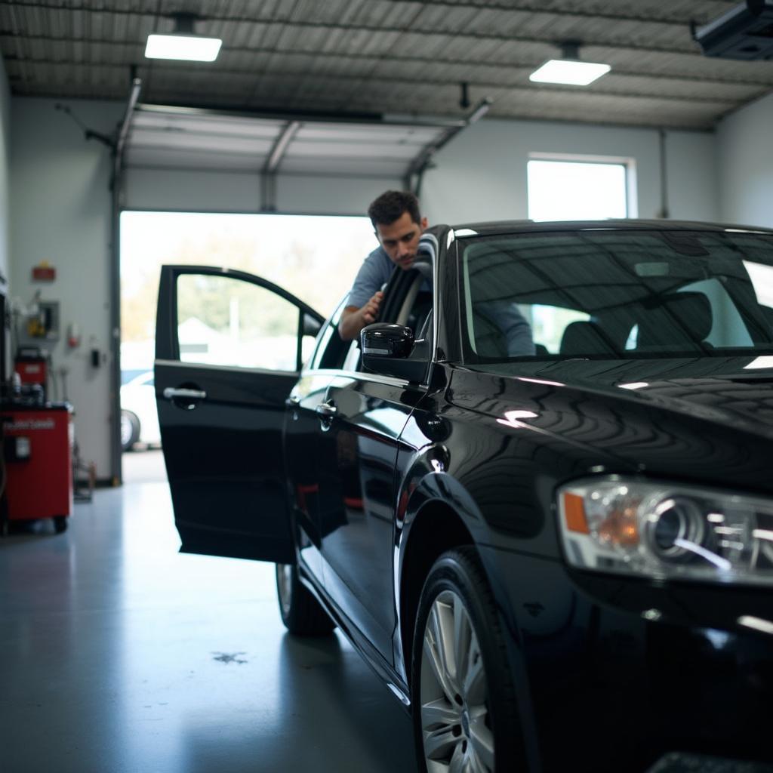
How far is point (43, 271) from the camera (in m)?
10.641
